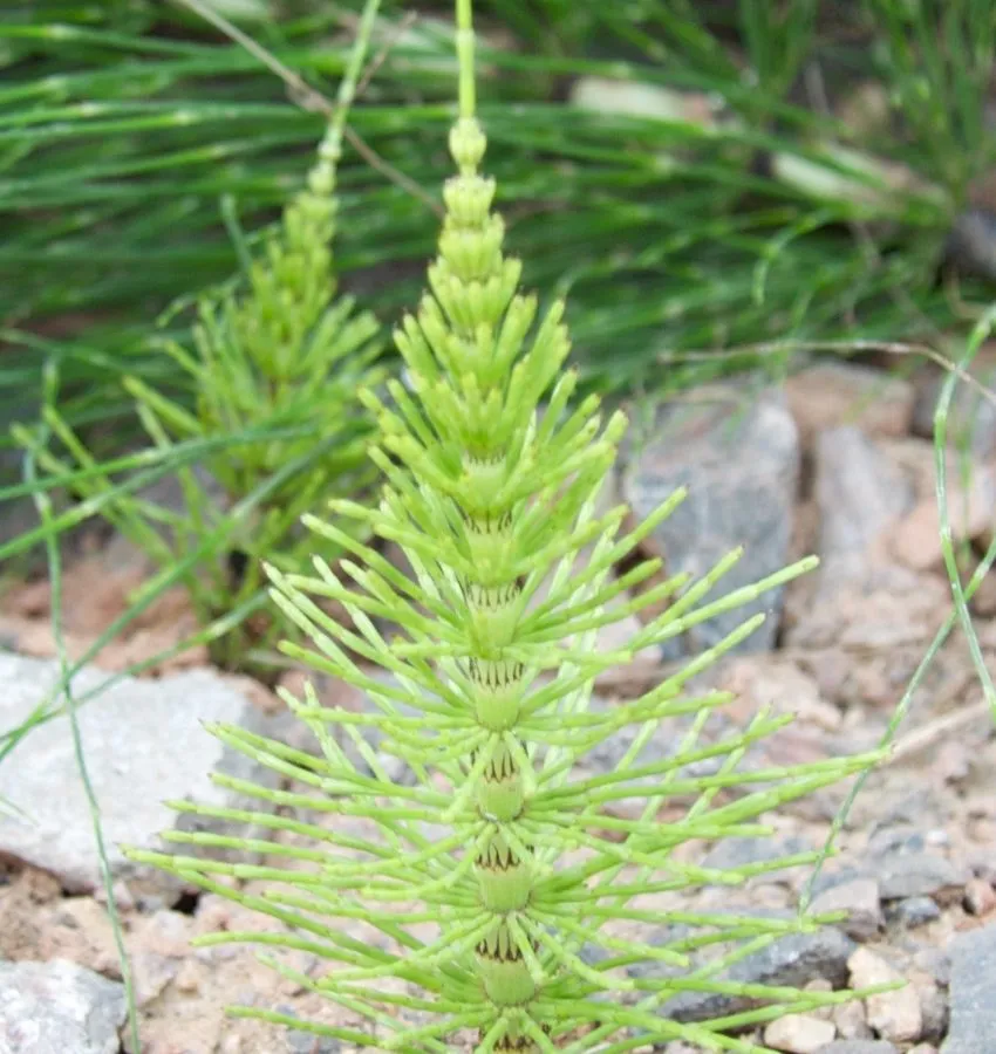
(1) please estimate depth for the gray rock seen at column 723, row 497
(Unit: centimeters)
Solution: 66.7 cm
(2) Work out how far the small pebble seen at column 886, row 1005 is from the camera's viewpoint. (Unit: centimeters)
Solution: 50.5 cm
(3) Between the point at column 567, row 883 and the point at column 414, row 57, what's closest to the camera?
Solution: The point at column 567, row 883
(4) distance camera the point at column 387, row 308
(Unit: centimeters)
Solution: 74.4 cm
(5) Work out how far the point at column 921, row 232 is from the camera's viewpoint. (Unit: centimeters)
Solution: 75.9 cm
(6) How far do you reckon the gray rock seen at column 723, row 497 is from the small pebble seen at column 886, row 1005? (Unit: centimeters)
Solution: 19.5 cm
